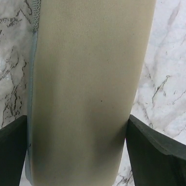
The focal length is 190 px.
Is the point at (137, 12) at a shallower depth than the point at (182, 139)? Return a boolean. True
Please verify whether the lens is less than 7.6 cm from the point at (117, 24). Return a boolean. False
From this vantage point, how far off is the sleeve at (89, 88) (centimeters)? Reply in plain English. Maybe 12.0 cm.
How far from the camera would you say the point at (116, 52) is (centimeters)? Reply in plain English. It's 11.8 cm away.
Determine the distance from the sleeve at (89, 88) to the point at (171, 51). [centimeters] Reply in plain English. Around 9.9 cm.
